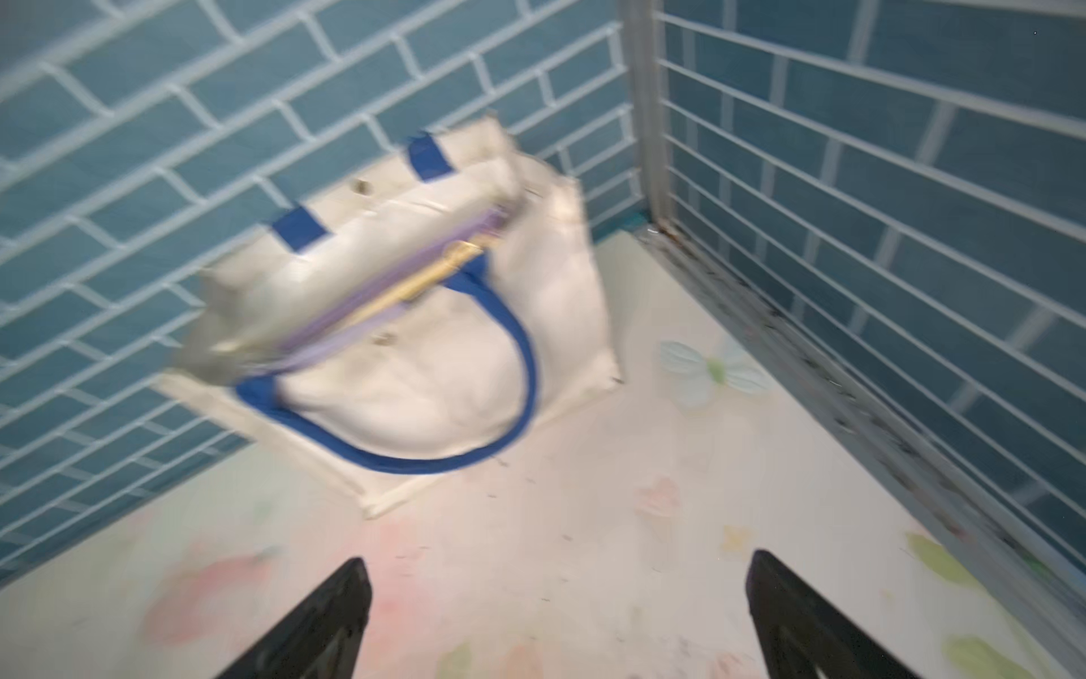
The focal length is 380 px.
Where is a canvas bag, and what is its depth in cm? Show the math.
Pixel: (420, 392)
Opposite edges: (223, 423), (586, 224)
Span in the image = √((586 − 223)² + (423 − 224)²) = 414 px
Physical span ≈ 30.5 cm
Distance = focal length × physical span ÷ span in the image = 380 × 30.5 ÷ 414 = 28.0 cm
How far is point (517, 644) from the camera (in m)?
0.322
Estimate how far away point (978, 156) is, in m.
0.227
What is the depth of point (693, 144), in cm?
45.5
